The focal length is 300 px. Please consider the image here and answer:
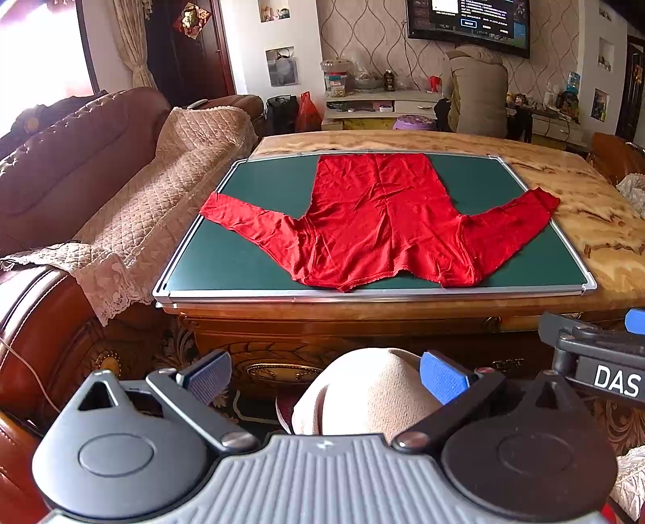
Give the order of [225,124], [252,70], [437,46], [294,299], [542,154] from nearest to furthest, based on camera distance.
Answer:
[294,299] → [542,154] → [225,124] → [437,46] → [252,70]

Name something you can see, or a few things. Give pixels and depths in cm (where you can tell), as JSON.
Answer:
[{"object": "green board", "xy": [249, 262], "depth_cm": 55.2}, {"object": "beige coat", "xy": [477, 92], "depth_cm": 131.0}, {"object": "marble-topped wooden table", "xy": [584, 201]}, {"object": "quilted cover", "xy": [141, 194], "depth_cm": 109.8}, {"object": "red long-sleeved shirt", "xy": [375, 218], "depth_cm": 60.6}]

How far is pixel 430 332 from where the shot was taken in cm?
50.7

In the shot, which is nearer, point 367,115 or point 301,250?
point 301,250

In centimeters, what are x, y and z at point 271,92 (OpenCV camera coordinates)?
(-48.2, -162.3, 219.5)

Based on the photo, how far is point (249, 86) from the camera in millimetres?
2169

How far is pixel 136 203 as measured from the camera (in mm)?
1035

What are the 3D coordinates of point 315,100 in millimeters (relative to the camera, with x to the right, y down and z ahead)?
(-99, -1501, 2190)

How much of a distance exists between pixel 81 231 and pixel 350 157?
3.775ft

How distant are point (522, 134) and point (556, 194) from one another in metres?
1.30

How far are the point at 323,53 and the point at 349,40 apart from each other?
0.25 meters

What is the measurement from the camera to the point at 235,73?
6.957 ft

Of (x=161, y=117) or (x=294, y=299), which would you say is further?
(x=161, y=117)

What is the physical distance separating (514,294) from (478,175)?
443 mm

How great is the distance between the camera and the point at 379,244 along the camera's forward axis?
1.798ft

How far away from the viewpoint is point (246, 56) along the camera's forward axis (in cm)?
196.7

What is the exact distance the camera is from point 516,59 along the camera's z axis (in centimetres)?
168.4

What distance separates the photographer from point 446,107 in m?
1.54
